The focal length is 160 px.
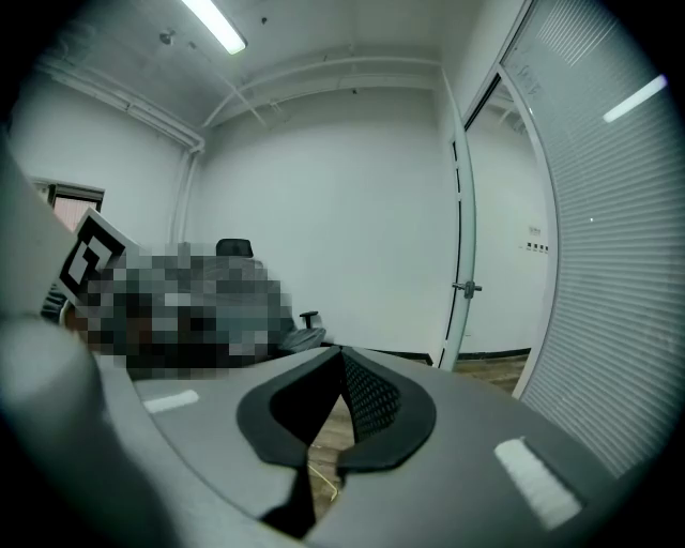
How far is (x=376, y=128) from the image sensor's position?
4.736 ft

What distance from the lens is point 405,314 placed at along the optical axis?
4.856 ft

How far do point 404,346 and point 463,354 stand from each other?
692 mm

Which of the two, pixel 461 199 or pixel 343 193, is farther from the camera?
pixel 343 193

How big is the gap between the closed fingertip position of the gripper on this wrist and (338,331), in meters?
1.644

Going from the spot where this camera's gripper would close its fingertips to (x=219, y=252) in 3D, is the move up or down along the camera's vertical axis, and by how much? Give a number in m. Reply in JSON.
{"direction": "up", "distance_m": 0.214}

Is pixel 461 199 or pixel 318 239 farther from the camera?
pixel 318 239

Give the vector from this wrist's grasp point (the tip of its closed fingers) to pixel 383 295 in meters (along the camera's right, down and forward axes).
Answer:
(0.392, 0.182, 1.411)

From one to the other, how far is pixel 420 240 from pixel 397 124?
4.494 ft

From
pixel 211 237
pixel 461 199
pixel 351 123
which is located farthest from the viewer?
pixel 211 237

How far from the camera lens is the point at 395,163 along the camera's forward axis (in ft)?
4.687

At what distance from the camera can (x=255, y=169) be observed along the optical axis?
174.2 cm

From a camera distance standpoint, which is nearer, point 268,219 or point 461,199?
point 461,199

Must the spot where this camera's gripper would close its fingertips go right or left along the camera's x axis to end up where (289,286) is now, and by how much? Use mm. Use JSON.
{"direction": "left", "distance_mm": 591}

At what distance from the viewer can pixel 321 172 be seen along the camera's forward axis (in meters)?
1.584

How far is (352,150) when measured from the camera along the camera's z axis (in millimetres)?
1506

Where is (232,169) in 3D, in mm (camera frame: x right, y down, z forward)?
(-1585, -1460, 1815)

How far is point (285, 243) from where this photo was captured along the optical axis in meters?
1.705

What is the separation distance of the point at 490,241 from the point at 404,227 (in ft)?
2.647

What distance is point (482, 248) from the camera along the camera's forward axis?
1.156m

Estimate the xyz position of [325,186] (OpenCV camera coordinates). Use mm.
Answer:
(-187, -895, 1581)

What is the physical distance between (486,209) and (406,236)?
0.771m

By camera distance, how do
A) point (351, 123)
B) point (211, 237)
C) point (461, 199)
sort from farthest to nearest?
1. point (211, 237)
2. point (351, 123)
3. point (461, 199)

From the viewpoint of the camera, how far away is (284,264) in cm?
172.3

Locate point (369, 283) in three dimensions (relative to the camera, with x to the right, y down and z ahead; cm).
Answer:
(25.2, 11.1, 153.9)

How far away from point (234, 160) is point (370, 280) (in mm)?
2526

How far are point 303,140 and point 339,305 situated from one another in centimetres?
197.5
